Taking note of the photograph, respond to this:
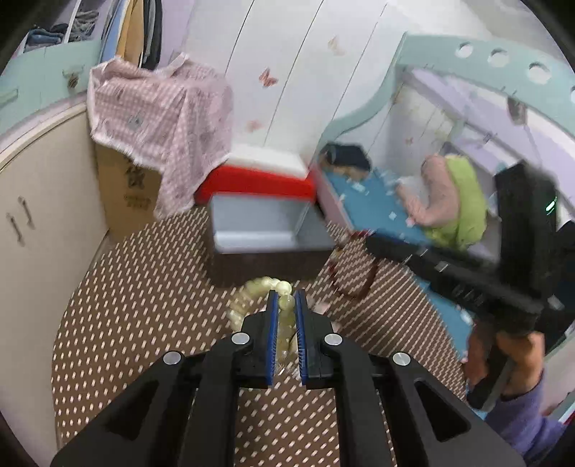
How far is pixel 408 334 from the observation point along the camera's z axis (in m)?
0.279

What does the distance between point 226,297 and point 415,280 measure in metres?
0.348

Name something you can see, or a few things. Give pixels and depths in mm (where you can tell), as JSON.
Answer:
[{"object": "pale cream bead bracelet", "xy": [251, 290]}, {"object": "open grey metal tin", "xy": [262, 229], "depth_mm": 337}]

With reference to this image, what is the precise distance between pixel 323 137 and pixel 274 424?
5.378 ft

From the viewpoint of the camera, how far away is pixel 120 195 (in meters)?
0.800

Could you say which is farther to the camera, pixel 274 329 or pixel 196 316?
pixel 196 316

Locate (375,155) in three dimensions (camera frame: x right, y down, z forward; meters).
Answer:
(0.718, -0.702, 1.638)

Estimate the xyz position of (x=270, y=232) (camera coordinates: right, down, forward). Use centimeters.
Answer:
(-2.7, -1.4, 34.5)

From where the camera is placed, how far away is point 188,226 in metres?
0.304

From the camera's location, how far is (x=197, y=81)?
2.411ft

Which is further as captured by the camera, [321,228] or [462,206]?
[462,206]

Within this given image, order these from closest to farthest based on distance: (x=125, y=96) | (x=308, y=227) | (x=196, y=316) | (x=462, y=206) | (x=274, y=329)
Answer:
(x=274, y=329) < (x=196, y=316) < (x=308, y=227) < (x=125, y=96) < (x=462, y=206)

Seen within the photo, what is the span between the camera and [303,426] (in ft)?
0.520

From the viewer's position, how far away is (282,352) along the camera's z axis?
0.396 feet

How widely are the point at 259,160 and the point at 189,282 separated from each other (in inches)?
46.72

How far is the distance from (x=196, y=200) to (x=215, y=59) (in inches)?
37.11

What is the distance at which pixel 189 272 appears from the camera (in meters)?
0.251

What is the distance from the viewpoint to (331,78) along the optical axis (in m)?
1.189
